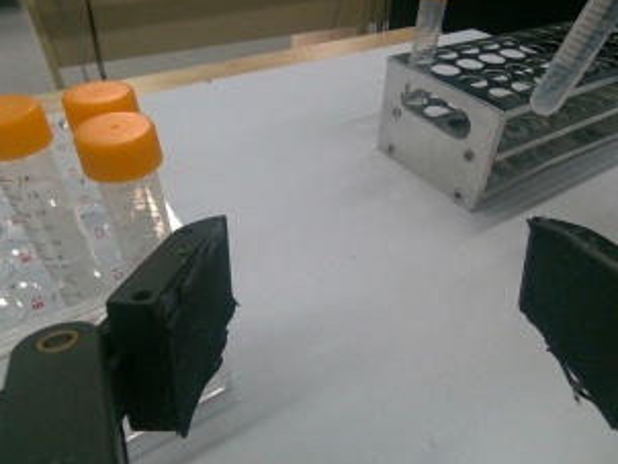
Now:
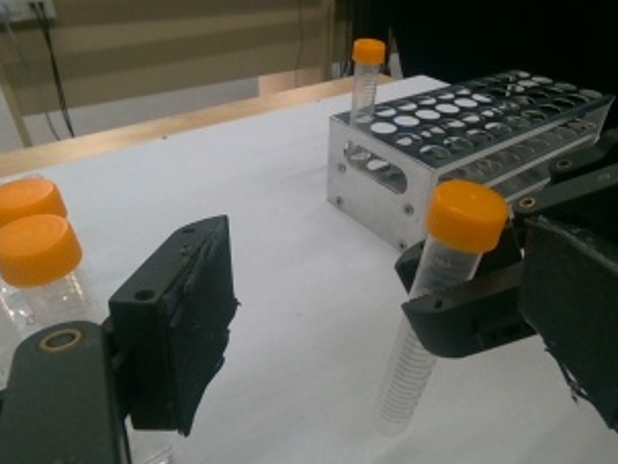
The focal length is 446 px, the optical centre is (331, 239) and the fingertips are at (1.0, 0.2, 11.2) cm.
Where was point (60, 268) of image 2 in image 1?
[142, 166]
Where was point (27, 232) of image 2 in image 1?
[110, 124]
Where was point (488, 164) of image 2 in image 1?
[554, 114]
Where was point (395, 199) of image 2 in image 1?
[455, 145]
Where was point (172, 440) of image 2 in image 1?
[230, 367]
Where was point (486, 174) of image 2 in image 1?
[550, 125]
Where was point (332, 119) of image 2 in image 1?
[390, 60]
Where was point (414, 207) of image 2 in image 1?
[475, 153]
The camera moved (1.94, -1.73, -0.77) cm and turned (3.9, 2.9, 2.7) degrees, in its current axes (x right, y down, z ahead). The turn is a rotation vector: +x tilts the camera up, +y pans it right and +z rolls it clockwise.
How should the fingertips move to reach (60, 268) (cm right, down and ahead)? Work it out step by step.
Match in image 1: (142, 166)
Lens distortion: small
Without the rotation = (142, 166) rotated by (-3.9, -2.9, -2.7) degrees = (114, 205)
Shift in y = 205 - 268 = -63 px
Pixels from centre = 205 - 239 = -34 px
Depth = (focal length * move down - pixels from centre * move ahead) / shift = (446 * (-1.73) - (-34) * (-0.77)) / (-63) = (-771.58 - 26.18) / (-63) = -797.76 / (-63) = 12.7 cm
Right of the camera = (x - centre x) * depth / focal length = (60 - 331) * 12.7 / 446 = -7.7 cm
Down from the camera = (y - centre y) * depth / focal length = (268 - 239) * 12.7 / 446 = 0.8 cm
From the fingertips = (right, down, depth) - fingertips = (-7.7, 0.8, 12.7) - (1.0, 0.2, 11.2) = (-8.7, 0.6, 1.5) cm
Between the fingers? no
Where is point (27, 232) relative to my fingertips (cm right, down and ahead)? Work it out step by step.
Match in image 1: (110, 124)
Lens distortion: small
Without the rotation = (110, 124) rotated by (-3.9, -2.9, -2.7) degrees = (80, 164)
Shift in y = 164 - 232 = -68 px
Pixels from centre = 164 - 239 = -75 px
Depth = (focal length * move down - pixels from centre * move ahead) / shift = (446 * (-1.73) - (-75) * (-0.77)) / (-68) = (-771.58 - 57.75) / (-68) = -829.33 / (-68) = 12.2 cm
Right of the camera = (x - centre x) * depth / focal length = (27 - 331) * 12.2 / 446 = -8.3 cm
Down from the camera = (y - centre y) * depth / focal length = (232 - 239) * 12.2 / 446 = -0.2 cm
From the fingertips = (right, down, depth) - fingertips = (-8.3, -0.2, 12.2) - (1.0, 0.2, 11.2) = (-9.3, -0.4, 1.0) cm
Between the fingers? no
